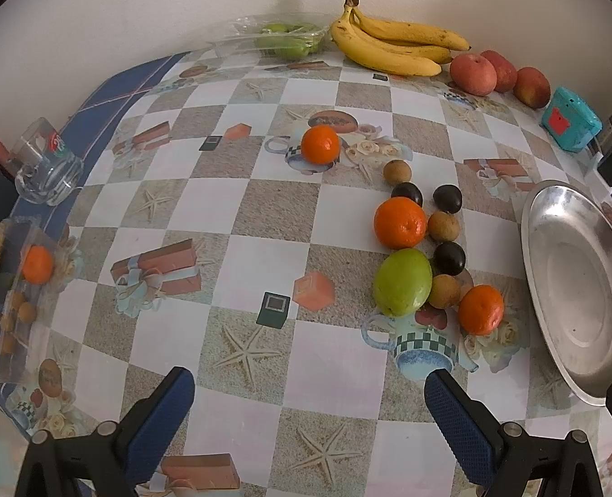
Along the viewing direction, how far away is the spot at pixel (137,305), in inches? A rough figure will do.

The camera is 8 in from the spot at pixel (137,305).

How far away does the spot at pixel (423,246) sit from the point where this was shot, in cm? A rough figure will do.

I'd estimate 21 cm.

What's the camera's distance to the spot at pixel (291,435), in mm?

155 mm or so.

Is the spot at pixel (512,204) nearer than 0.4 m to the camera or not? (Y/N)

Y

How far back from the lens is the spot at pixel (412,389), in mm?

Roughly 163 mm.

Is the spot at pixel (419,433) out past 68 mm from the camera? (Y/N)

Y

